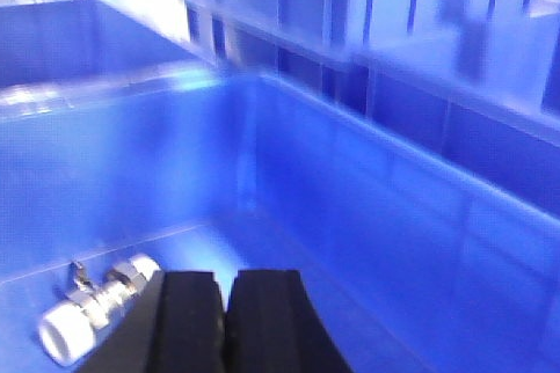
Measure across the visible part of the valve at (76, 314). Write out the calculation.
Real size ≈ 9.1 cm
Edges: (46, 351), (122, 262)
Size in the image = √((122 - 46)² + (351 - 262)²) = 117 px
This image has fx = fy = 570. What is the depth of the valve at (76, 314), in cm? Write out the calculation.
Distance from the camera = focal length × real size / size in the image = 570 × 9.1 / 117 = 44.3 cm
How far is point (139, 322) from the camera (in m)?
0.095
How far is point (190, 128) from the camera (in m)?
0.558
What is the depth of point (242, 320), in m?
0.095
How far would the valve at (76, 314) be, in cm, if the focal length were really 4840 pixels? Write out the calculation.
Distance from the camera = focal length × real size / size in the image = 4840 × 9.1 / 117 = 376.4 cm
